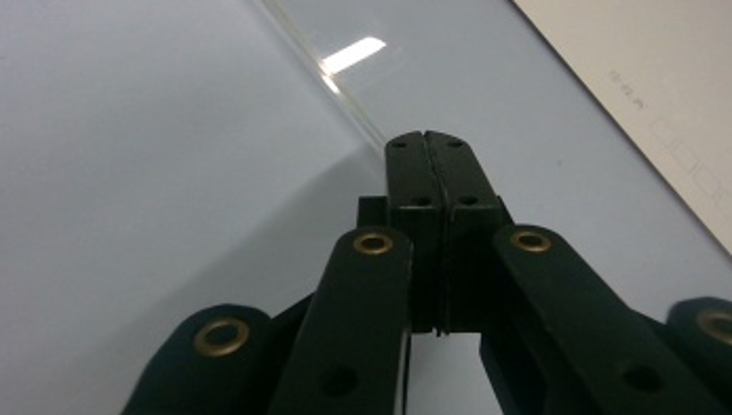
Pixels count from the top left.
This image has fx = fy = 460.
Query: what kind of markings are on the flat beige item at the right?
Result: it has some faint printed characters and a row of faint square outlines.
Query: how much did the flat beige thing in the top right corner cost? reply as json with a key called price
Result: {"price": "can't tell from the photo"}
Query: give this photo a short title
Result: closed black gripper over a pale surface
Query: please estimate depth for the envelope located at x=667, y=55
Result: Roughly 16.3cm
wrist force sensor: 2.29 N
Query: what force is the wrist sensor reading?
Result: the wrist force sensor reads 2.29 N.
